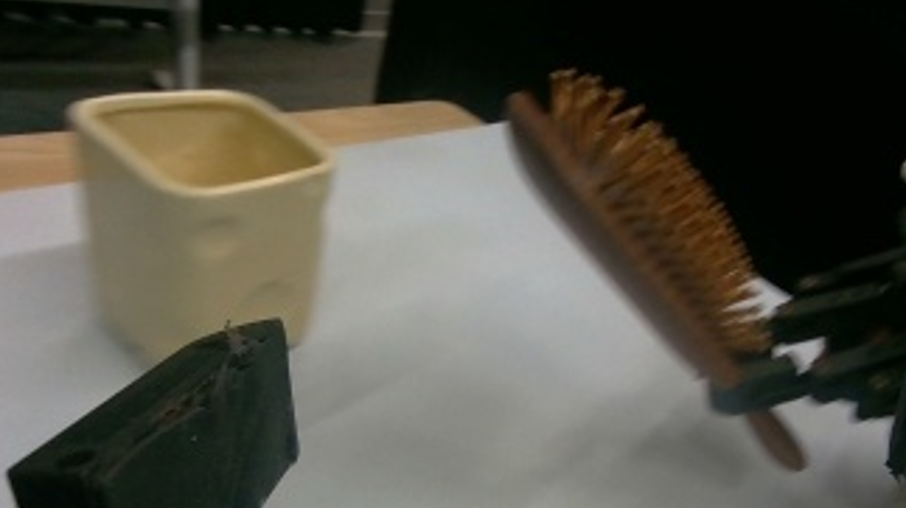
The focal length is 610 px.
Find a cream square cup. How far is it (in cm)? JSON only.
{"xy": [206, 172], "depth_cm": 30.0}
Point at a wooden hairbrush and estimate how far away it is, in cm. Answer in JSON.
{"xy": [677, 254], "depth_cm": 21.9}
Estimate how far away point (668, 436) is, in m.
0.378
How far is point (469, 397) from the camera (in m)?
0.346
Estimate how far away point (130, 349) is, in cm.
29.2
